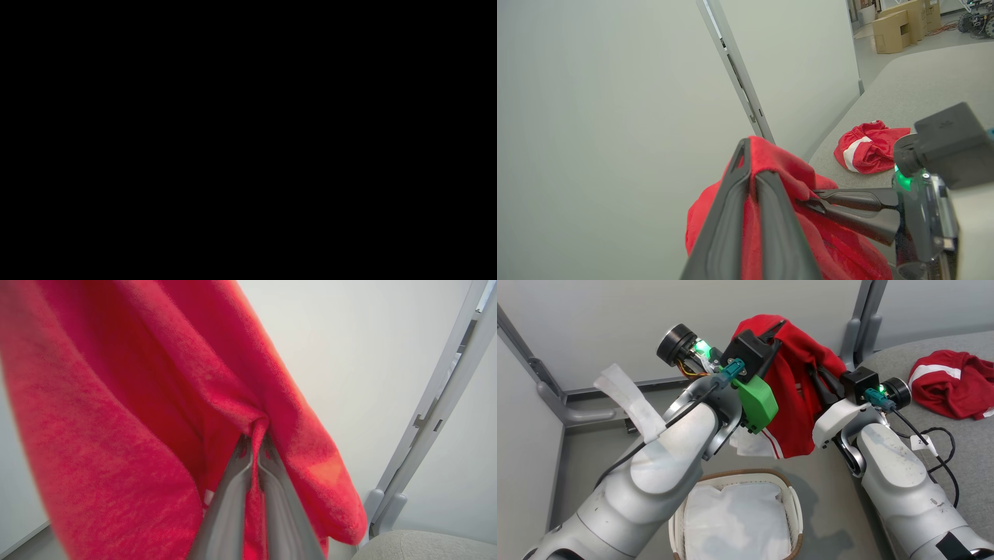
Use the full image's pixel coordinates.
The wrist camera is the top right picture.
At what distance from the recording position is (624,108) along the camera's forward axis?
20.11 inches

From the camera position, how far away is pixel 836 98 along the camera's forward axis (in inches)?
45.33

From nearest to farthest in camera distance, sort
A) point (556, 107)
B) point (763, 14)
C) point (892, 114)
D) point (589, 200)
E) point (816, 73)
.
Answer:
point (556, 107)
point (589, 200)
point (892, 114)
point (763, 14)
point (816, 73)

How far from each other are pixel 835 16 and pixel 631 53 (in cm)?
107.6

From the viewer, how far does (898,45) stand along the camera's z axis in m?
2.089

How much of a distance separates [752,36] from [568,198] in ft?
2.614

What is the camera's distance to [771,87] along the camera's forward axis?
832mm

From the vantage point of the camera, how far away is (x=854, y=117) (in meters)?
0.724

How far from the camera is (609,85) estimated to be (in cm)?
47.8

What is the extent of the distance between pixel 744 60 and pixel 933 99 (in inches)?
26.16

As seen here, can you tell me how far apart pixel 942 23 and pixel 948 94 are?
276.0 centimetres

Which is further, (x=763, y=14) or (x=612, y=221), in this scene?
(x=763, y=14)

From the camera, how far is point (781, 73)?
2.814 ft

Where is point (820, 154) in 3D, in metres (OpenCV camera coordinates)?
(0.254, 0.021, 0.650)

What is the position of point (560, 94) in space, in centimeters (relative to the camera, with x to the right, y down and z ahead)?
(-43.7, -12.4, 42.0)

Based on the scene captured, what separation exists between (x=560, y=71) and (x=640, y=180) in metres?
0.341

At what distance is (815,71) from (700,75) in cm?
64.9

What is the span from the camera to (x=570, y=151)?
1.486 feet

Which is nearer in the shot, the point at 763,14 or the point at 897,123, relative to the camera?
the point at 897,123

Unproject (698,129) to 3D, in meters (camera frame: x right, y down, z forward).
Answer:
(-0.172, -0.068, 0.669)

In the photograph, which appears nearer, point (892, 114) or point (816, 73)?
point (892, 114)

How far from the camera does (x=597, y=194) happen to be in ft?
1.676

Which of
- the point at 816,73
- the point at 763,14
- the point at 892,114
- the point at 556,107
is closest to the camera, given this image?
the point at 556,107
